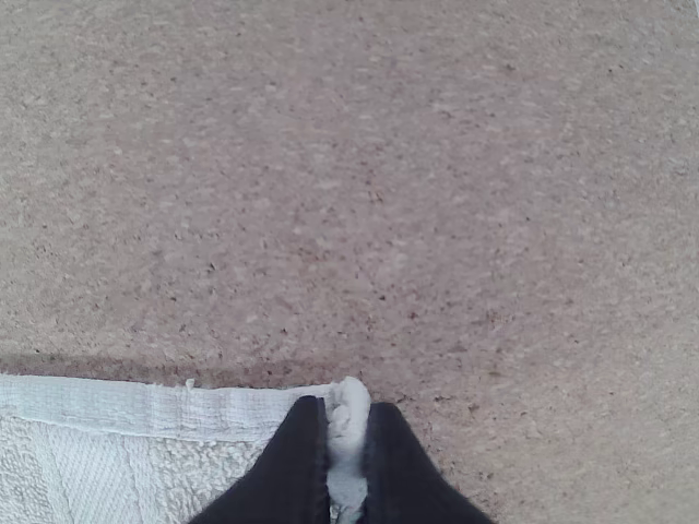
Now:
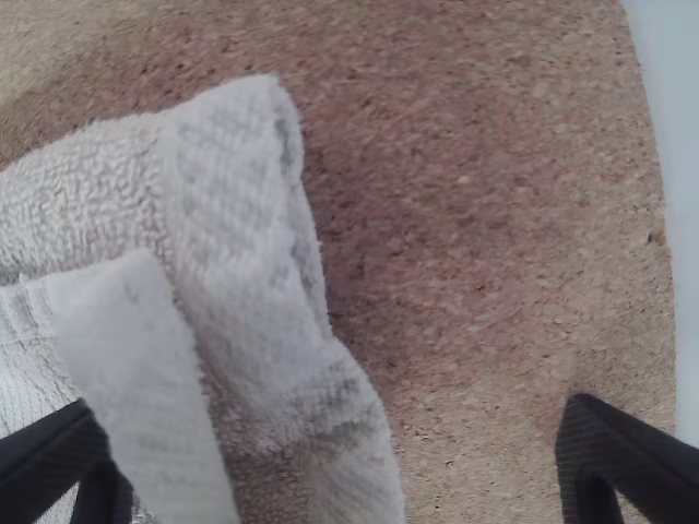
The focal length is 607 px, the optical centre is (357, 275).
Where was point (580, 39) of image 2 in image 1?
out of view
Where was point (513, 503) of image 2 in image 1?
out of view
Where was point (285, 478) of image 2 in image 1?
out of view
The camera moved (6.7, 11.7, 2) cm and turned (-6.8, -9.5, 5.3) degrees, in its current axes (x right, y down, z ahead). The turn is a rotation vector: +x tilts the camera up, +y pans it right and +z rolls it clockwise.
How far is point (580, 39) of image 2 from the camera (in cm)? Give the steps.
Match in image 1: out of view, so can't triangulate
Depth ≈ 8.8 cm
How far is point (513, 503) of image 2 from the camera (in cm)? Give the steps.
Match in image 1: out of view, so can't triangulate
Depth ≈ 10.5 cm
